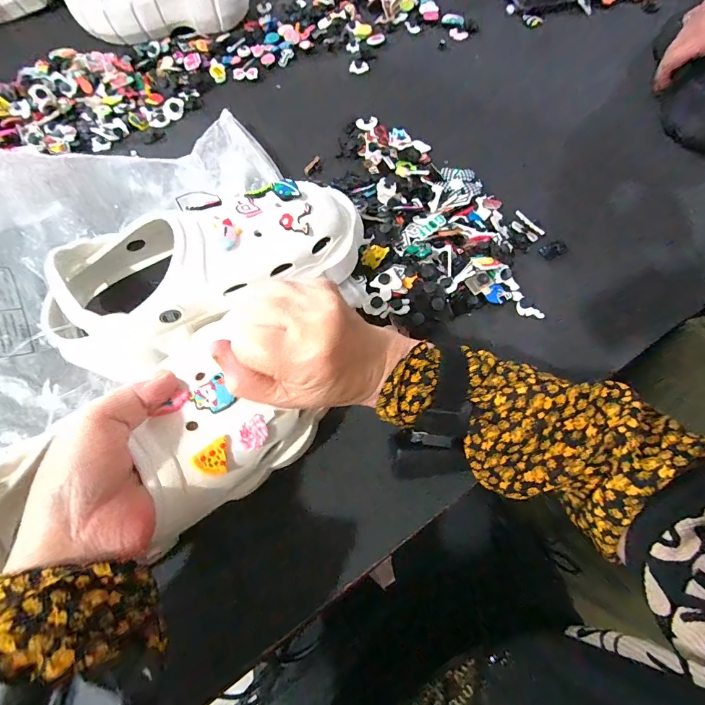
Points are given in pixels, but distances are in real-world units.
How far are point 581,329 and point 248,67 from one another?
56.1 cm

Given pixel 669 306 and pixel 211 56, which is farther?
pixel 211 56

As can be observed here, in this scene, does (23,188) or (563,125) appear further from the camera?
(563,125)

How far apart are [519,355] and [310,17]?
2.018 feet

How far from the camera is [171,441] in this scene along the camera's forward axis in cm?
22.4

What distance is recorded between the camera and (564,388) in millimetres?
249

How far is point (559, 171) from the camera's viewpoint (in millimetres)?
436

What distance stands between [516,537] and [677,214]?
42.5cm

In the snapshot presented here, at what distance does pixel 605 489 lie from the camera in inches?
9.23

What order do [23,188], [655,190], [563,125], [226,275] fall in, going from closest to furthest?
[226,275], [23,188], [655,190], [563,125]

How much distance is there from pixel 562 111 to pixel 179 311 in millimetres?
522

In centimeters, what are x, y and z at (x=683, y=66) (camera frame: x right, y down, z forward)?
(37.6, -32.4, 42.2)

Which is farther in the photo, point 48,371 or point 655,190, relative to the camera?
point 655,190

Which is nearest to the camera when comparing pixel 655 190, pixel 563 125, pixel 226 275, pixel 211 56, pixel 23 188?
pixel 226 275

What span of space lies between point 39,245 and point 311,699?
0.53 meters

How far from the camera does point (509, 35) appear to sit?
0.56 metres

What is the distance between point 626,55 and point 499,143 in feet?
0.82

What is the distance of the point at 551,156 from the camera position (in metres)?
0.45

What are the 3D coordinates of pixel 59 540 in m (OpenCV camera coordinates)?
(-0.138, 0.088, 0.175)

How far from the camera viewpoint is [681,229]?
404 mm

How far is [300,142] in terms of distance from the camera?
477 millimetres

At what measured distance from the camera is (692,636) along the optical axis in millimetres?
191

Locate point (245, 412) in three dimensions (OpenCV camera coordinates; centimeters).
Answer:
(-7.0, 3.9, 24.2)
